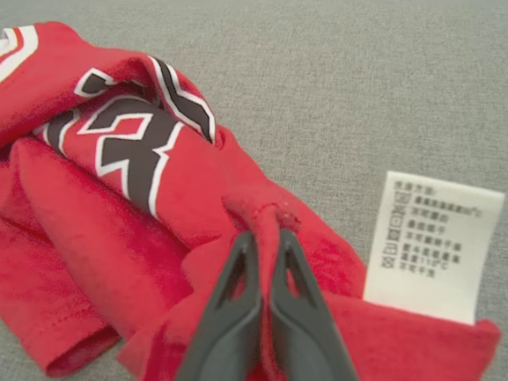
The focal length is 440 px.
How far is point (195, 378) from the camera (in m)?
0.07
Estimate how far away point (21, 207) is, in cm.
17.7
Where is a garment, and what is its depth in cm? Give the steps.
Pixel: (106, 190)
Edge pixels: (61, 374), (191, 82)
Size in pixels = √((191 − 61)² + (374 − 82)²) = 320 px
Physical size ≈ 12.0 cm
Depth = focal length × physical size / size in pixels = 440 × 12.0 / 320 = 16.5 cm
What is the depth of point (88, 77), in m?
0.17
